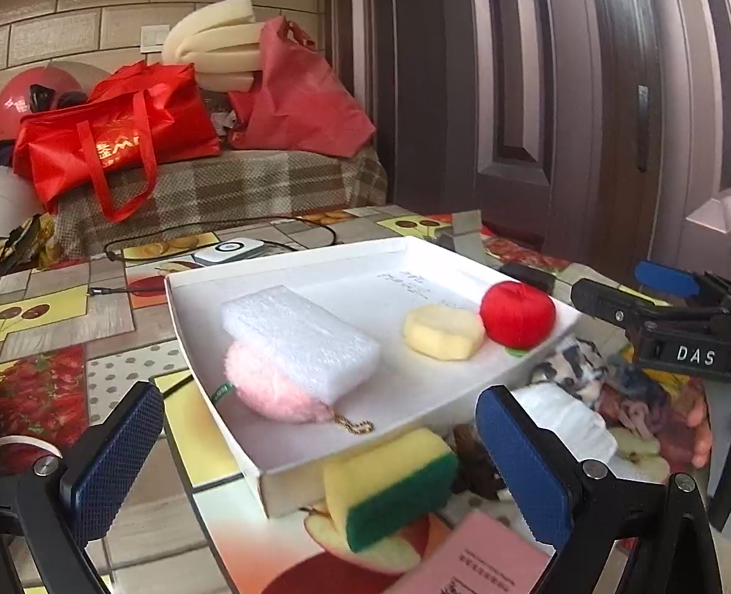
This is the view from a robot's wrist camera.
Which is at less depth: the pink pompom at (262, 384) or the pale yellow sponge at (443, 332)?
[1] the pink pompom
[2] the pale yellow sponge
-> 1
Which is at less depth: the white foam block at (299, 340) or the red plush apple at (517, 313)?
[1] the white foam block
[2] the red plush apple
-> 1
Which is at less depth: the yellow-green sponge at (394, 487) or the spot at pixel (483, 417)?
[1] the yellow-green sponge at (394, 487)
[2] the spot at pixel (483, 417)
-> 2
Which is at less depth: the spot at pixel (161, 473) or the spot at pixel (83, 348)?
[1] the spot at pixel (83, 348)
[2] the spot at pixel (161, 473)
-> 2
Which is at less depth: the spot at pixel (238, 543) or the spot at pixel (275, 240)?
[1] the spot at pixel (238, 543)
[2] the spot at pixel (275, 240)
-> 1
